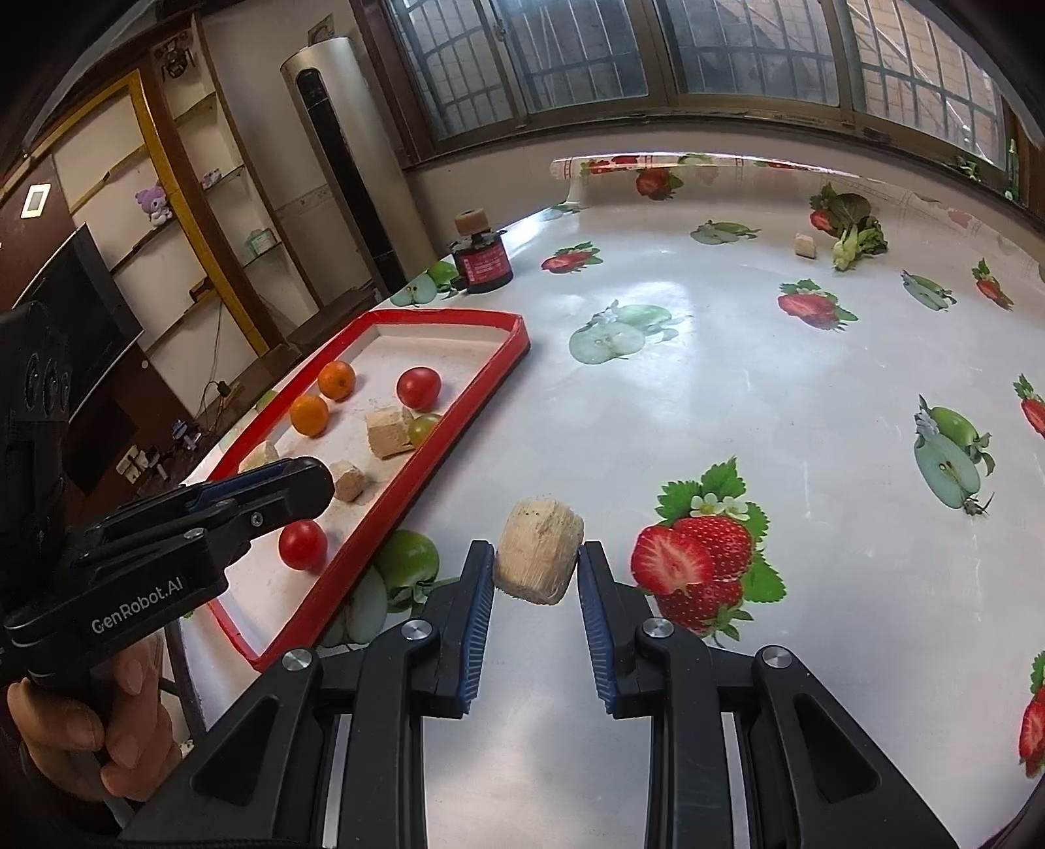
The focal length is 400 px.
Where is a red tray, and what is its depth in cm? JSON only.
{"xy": [324, 597], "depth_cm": 17.9}
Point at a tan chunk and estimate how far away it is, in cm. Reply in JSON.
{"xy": [542, 535], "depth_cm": 11.8}
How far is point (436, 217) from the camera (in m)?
1.869
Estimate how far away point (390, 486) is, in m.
0.209
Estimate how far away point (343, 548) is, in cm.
18.8
